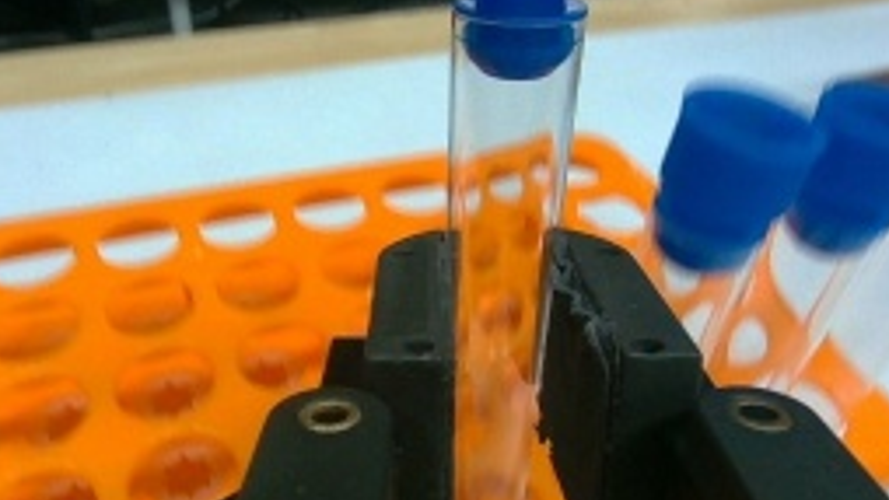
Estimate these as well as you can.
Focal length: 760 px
After the wrist spins the camera 180 degrees about its viewing axis, where does the blue cap at [743, 145] appear, right or left?
Left

Which side of the blue cap at [743, 145] do I nudge, right or left, so it ends up farther from the middle of the image?
Left

